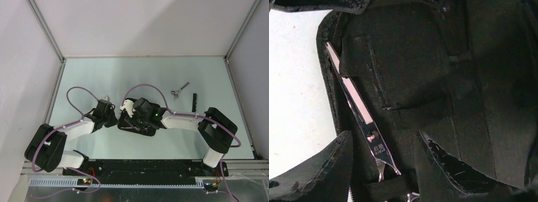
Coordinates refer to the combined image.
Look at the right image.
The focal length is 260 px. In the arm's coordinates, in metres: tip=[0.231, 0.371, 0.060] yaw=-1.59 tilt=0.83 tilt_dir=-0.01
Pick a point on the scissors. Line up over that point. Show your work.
Scissors: at (367, 123)
Where the gripper would land: (384, 127)
Offset right in the image ~ -0.011 m
Offset up in the image ~ 0.003 m
Image right, in the arm's axes = (cos(yaw), sin(yaw)) = (cos(-1.59), sin(-1.59)) = (-0.019, -1.000)
Image up, in the arm's axes = (-sin(yaw), cos(yaw)) = (1.000, -0.019)
Move = offset right * image right + offset up * image up = -0.011 * (-0.019, -1.000) + 0.003 * (1.000, -0.019) = (0.003, 0.011) m
Target = tip + move = (0.231, 0.371) + (0.003, 0.011) = (0.234, 0.382) m
Length of the move = sqrt(0.003**2 + 0.011**2) = 0.011 m
Lined up to begin with (within 0.02 m)? 0.011 < 0.02, so yes
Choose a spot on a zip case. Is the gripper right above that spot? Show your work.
Zip case: at (487, 81)
Where the gripper would land: (384, 127)
Offset right in the image ~ 0.070 m
Offset up in the image ~ 0.032 m
Image right, in the arm's axes = (cos(yaw), sin(yaw)) = (cos(-1.59), sin(-1.59)) = (-0.019, -1.000)
Image up, in the arm's axes = (-sin(yaw), cos(yaw)) = (1.000, -0.019)
Move = offset right * image right + offset up * image up = 0.070 * (-0.019, -1.000) + 0.032 * (1.000, -0.019) = (0.031, -0.071) m
Target = tip + move = (0.231, 0.371) + (0.031, -0.071) = (0.262, 0.300) m
Length of the move = sqrt(0.031**2 + (-0.071)**2) = 0.077 m
Lined up (within 0.02 m)? 0.077 >= 0.02, so no
